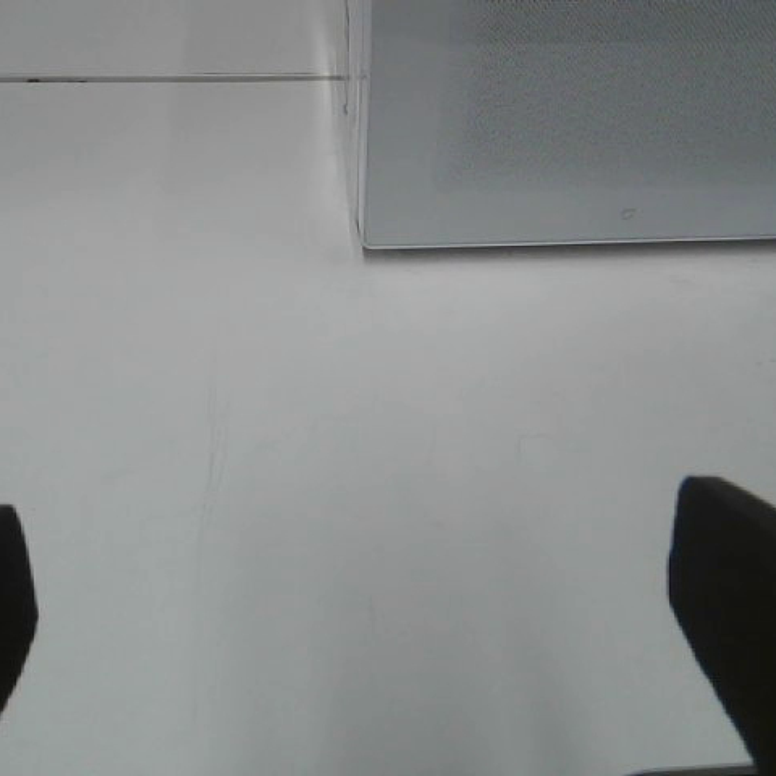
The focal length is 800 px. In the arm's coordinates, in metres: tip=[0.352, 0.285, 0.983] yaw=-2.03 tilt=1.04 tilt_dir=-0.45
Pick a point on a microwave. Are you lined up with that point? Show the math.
Microwave: at (618, 131)
Going straight down, the gripper lands: below the image
Error right in the image ≈ 0.160 m
Error up in the image ≈ 0.353 m
Image right, in the arm's axes = (cos(yaw), sin(yaw)) = (cos(-2.03), sin(-2.03)) = (-0.443, -0.896)
Image up, in the arm's axes = (-sin(yaw), cos(yaw)) = (0.896, -0.443)
Move = error right * image right + error up * image up = 0.160 * (-0.443, -0.896) + 0.353 * (0.896, -0.443) = (0.245, -0.300) m
New position = tip + move = (0.352, 0.285) + (0.245, -0.300) = (0.597, -0.015) m
Distance to move = sqrt(0.245^2 + (-0.300)^2) = 0.387 m
Lined up (within 0.02 m)? 0.387 >= 0.02, so no
